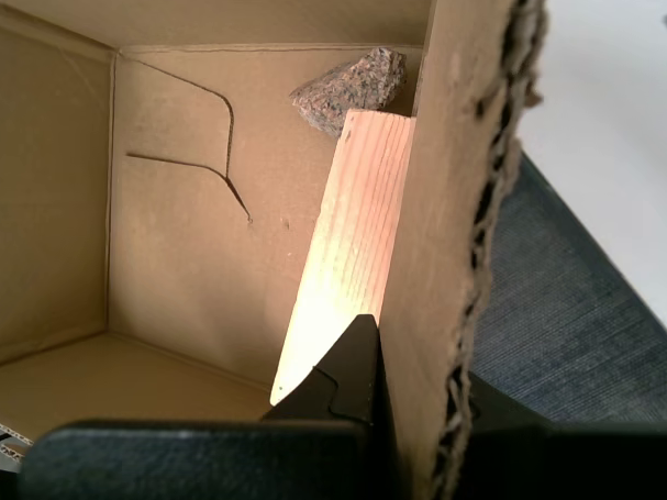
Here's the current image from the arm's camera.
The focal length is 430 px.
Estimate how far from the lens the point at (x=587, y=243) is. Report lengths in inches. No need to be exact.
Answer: Roughly 10 inches.
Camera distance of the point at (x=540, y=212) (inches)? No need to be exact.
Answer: Roughly 10 inches.
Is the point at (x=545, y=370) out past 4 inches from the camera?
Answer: Yes.
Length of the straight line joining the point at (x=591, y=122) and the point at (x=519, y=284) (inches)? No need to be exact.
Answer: Roughly 4 inches.
